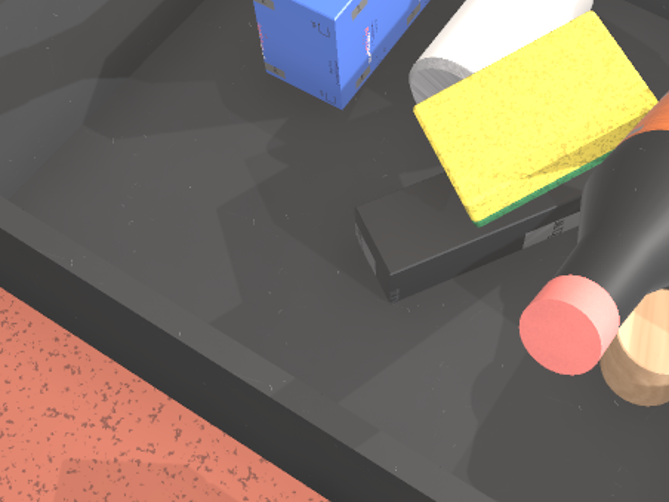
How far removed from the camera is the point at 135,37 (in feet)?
2.042

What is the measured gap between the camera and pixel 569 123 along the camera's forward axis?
19.27 inches

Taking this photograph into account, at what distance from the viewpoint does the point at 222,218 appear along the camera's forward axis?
58.1cm

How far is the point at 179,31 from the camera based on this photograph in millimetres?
654

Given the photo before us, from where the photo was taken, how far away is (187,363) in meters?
0.441

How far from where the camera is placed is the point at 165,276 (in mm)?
564

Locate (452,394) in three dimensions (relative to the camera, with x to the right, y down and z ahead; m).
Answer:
(0.063, 0.077, 0.519)

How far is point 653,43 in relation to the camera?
62.8 centimetres

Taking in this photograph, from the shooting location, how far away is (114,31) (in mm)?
602

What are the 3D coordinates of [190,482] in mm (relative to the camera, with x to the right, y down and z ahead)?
(-74, 119, 508)
